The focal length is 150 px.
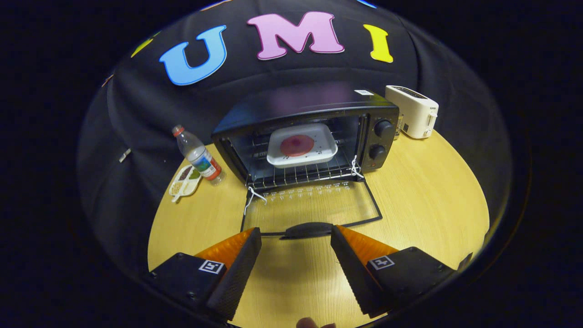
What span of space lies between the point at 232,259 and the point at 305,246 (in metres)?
0.19

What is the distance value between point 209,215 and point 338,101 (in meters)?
0.40

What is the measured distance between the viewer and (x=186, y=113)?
1.678ft

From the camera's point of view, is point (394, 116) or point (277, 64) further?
point (277, 64)

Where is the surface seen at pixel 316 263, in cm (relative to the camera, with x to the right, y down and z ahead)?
(3.7, 18.7, 20.9)

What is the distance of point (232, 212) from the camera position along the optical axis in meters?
0.32

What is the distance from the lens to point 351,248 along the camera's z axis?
93mm

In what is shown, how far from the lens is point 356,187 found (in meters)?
0.30

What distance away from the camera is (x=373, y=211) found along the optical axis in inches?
10.13

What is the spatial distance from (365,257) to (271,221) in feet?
0.77

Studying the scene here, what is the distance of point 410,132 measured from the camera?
36.9 centimetres

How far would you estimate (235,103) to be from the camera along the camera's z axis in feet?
1.77

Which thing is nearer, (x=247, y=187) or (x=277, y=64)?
(x=247, y=187)

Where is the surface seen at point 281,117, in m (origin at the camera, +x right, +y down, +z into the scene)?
(-0.020, -0.087, 0.203)

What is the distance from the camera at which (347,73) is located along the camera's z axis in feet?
1.58

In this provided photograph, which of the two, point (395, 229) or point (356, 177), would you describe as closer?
point (395, 229)

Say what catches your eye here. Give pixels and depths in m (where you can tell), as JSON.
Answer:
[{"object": "tabletop", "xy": [433, 195]}, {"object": "clear plastic bottle", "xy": [199, 156]}, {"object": "food", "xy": [297, 145], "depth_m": 0.322}, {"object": "door handle", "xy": [307, 230], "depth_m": 0.255}, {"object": "wire rack", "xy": [300, 175]}, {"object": "small divided dish", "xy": [185, 183], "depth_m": 0.416}]

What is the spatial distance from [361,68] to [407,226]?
2.284ft
